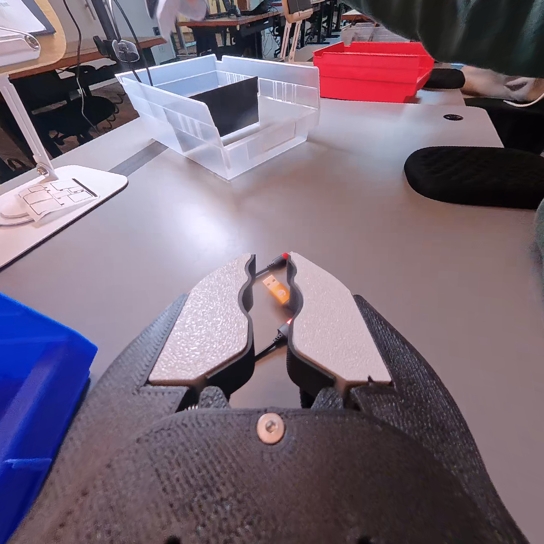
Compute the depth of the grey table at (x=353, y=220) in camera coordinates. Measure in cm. 27.7cm
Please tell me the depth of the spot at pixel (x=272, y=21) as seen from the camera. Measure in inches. 117.4in
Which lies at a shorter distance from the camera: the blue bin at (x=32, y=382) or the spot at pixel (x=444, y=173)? The blue bin at (x=32, y=382)
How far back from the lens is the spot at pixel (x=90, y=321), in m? 0.206m
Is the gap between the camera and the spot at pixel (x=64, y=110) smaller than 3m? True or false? True
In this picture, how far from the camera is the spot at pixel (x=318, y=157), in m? 0.386m
